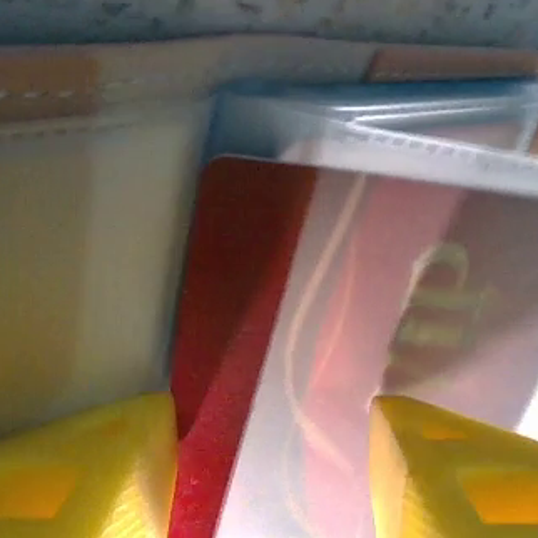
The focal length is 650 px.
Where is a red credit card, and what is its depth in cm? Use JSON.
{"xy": [231, 293], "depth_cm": 8.6}
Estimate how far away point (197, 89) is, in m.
0.07
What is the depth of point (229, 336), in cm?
8.9
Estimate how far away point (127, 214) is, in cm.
7.5
